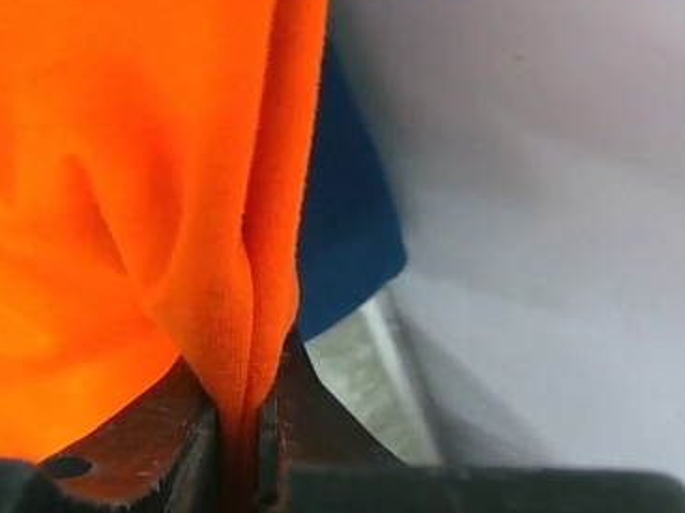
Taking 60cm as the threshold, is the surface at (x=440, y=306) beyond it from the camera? No.
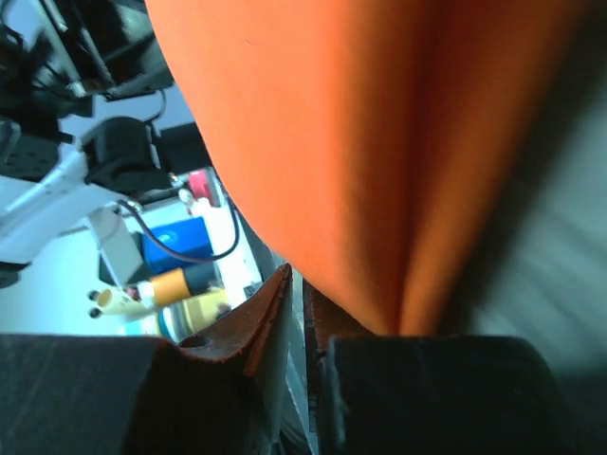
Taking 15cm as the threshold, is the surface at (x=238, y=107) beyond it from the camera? No.
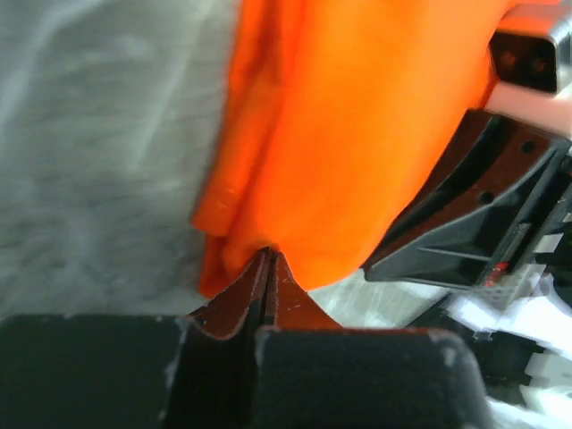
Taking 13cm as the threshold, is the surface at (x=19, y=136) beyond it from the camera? No.
